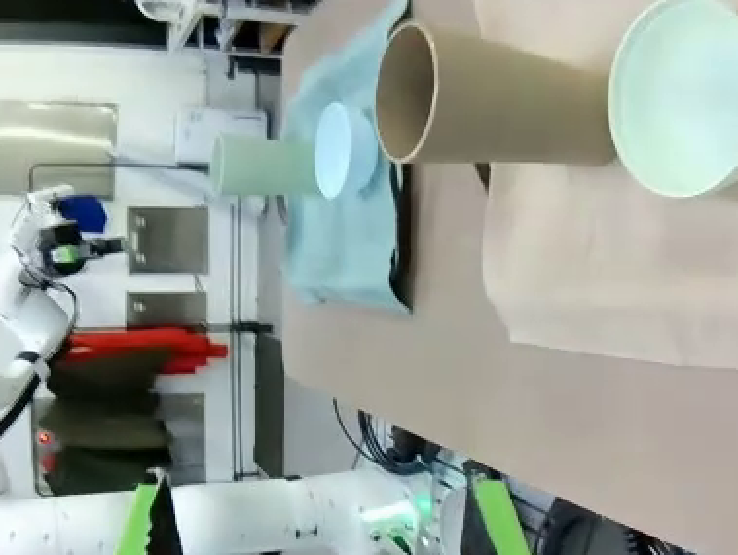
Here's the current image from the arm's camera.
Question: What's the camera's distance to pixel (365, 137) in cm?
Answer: around 82.7 cm

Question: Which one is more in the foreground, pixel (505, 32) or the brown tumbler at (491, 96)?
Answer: the brown tumbler at (491, 96)

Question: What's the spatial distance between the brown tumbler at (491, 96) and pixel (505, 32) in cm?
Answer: around 19.4 cm

